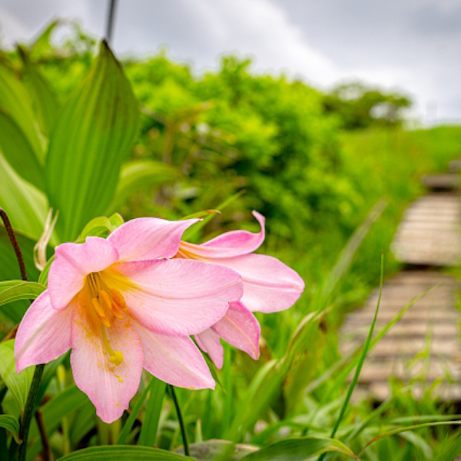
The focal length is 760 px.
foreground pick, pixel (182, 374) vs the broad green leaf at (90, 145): pixel (182, 374)
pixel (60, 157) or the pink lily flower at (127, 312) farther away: pixel (60, 157)
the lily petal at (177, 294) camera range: 24.5cm
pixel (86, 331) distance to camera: 24.7cm
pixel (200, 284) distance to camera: 24.0cm
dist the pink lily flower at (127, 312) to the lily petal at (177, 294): 2.1cm
